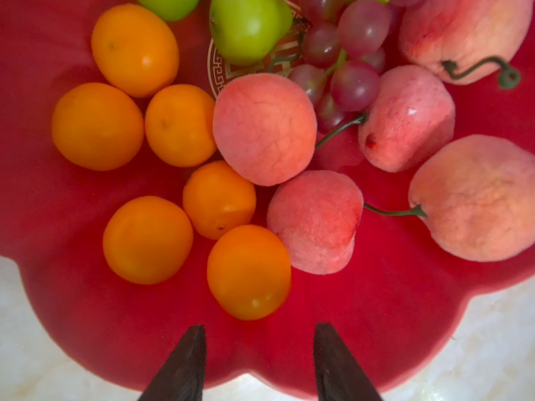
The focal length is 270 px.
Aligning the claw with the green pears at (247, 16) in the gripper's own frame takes 0.2 cm to the left and 9.8 cm up.
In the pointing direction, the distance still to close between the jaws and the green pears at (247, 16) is 5.8 cm.
